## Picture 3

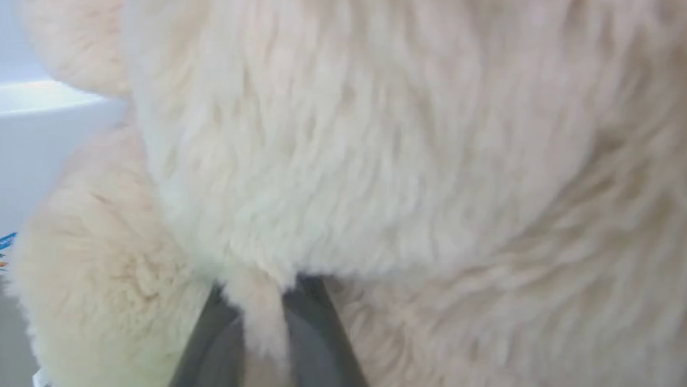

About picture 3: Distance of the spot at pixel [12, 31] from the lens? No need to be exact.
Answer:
Somewhere near 21 cm.
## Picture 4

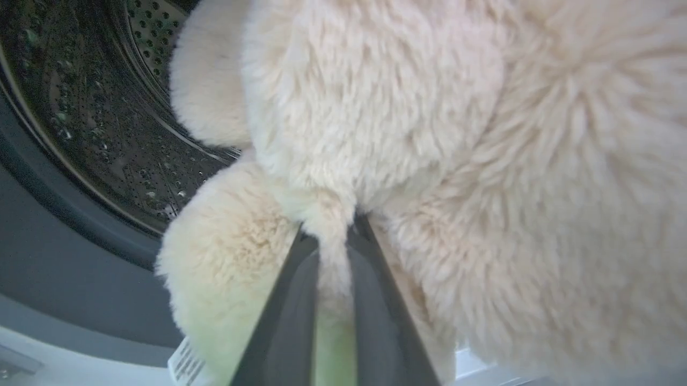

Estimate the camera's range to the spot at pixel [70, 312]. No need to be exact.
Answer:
That's 13 cm.
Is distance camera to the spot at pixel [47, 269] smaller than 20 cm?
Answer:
Yes
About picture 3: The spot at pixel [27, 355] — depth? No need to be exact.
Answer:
That's 42 cm.
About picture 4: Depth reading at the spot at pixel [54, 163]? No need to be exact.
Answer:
Estimated at 14 cm.
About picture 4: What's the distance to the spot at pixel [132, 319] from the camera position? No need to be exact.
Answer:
15 cm from the camera.
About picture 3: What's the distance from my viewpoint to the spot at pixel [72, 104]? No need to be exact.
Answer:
The depth is 25 cm.
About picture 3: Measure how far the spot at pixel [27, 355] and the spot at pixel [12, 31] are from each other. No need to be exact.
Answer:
Approximately 41 cm.
